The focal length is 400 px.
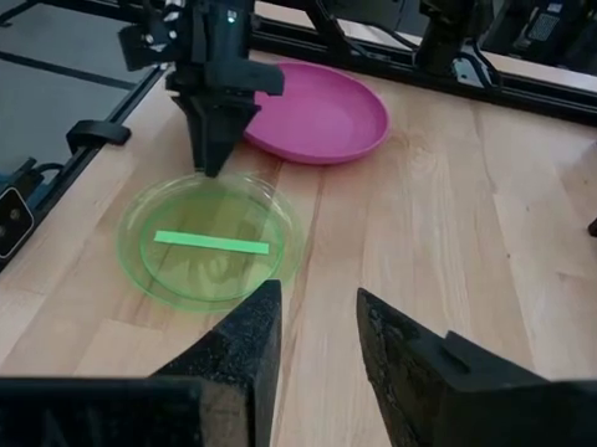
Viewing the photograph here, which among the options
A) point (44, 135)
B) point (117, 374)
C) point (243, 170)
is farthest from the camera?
point (44, 135)

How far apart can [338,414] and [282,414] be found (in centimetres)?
3.8

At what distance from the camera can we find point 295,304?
31.8cm

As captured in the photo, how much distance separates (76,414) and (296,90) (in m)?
0.520

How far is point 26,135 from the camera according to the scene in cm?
158.5

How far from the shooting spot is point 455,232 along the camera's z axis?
0.403 meters

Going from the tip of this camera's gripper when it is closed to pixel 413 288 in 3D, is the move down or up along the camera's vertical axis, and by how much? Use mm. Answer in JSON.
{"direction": "down", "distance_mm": 36}

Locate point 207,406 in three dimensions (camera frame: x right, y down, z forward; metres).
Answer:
(-0.009, 0.018, 0.039)

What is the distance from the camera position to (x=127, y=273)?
309mm

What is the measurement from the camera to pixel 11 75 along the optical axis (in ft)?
6.076

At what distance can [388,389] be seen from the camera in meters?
0.083

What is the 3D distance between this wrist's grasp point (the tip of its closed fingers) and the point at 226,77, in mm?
220

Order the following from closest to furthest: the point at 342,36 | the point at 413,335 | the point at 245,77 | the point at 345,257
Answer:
1. the point at 413,335
2. the point at 245,77
3. the point at 345,257
4. the point at 342,36

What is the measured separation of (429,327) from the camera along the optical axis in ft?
1.067

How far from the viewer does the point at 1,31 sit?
2.108 metres

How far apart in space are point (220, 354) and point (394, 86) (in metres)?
0.582

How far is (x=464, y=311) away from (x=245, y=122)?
0.244m

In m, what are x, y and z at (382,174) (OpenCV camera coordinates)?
(0.090, -0.053, 0.444)

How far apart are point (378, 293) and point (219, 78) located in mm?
209

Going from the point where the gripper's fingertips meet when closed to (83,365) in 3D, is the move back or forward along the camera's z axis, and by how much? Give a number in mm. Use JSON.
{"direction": "forward", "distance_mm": 149}

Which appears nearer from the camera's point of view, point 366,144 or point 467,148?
point 366,144

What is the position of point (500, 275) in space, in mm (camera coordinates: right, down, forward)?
(182, 47, 376)

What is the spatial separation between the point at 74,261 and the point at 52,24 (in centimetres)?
258.8

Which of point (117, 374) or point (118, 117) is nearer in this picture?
point (117, 374)

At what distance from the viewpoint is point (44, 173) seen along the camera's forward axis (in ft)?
1.124

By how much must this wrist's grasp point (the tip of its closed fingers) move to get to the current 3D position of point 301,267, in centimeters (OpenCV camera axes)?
(-0.2, 1.8, 23.4)

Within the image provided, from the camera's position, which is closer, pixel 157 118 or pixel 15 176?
pixel 15 176
